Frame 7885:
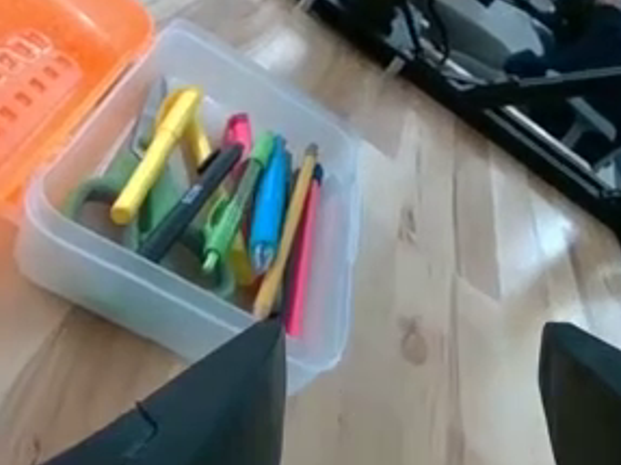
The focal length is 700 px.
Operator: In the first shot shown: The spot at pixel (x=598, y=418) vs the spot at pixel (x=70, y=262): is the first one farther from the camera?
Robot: No.
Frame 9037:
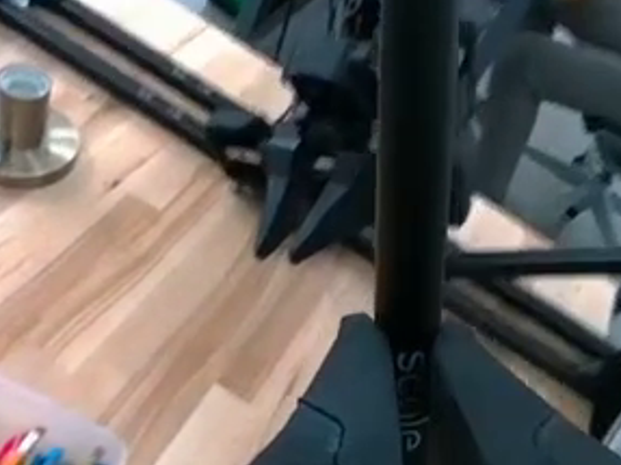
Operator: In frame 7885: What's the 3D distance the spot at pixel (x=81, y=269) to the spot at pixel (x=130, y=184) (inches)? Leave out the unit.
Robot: 2.5
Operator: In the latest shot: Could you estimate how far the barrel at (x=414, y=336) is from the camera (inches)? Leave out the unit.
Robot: 3.8
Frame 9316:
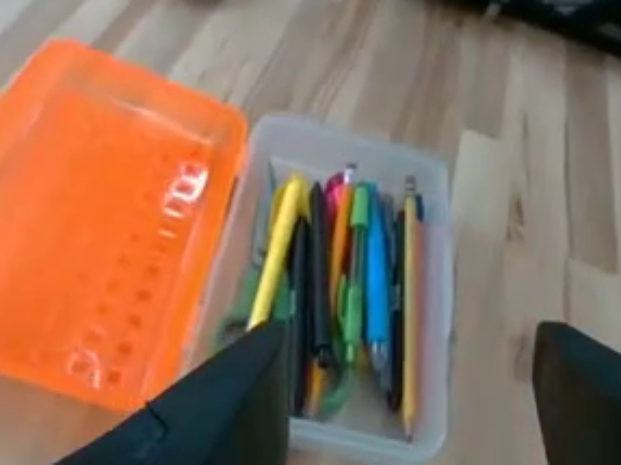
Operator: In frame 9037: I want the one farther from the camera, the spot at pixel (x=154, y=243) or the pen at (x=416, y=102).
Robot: spot at pixel (x=154, y=243)
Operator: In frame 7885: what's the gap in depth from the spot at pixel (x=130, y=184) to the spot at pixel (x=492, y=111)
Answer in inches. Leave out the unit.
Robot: 17.1
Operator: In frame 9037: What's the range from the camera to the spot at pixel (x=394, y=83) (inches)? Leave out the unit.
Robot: 3.4
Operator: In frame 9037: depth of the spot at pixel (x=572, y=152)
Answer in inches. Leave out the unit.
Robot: 78.0
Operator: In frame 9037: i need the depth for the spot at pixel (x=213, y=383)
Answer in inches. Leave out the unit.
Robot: 21.9
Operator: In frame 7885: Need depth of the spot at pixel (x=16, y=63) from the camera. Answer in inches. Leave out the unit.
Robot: 13.7
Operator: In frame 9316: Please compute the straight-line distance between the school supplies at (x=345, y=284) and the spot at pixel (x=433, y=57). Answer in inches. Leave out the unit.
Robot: 11.6
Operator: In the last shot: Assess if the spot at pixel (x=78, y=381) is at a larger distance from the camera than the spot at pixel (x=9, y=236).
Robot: No.
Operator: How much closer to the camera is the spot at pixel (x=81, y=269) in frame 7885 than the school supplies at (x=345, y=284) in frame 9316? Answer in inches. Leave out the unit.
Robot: 6.0
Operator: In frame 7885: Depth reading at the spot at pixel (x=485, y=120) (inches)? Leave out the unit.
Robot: 28.7
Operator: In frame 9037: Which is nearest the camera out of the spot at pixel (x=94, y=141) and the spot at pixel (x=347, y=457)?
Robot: spot at pixel (x=347, y=457)
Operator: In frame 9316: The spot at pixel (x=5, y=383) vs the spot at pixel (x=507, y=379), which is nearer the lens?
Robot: spot at pixel (x=5, y=383)
